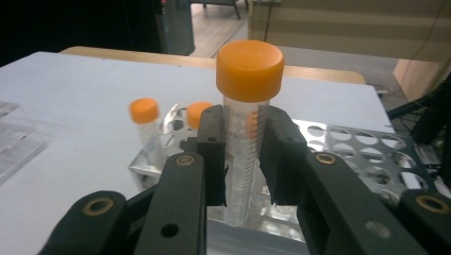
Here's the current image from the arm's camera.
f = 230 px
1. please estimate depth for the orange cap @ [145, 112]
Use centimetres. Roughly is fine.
17 centimetres
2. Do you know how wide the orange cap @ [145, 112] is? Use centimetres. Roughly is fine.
2 centimetres
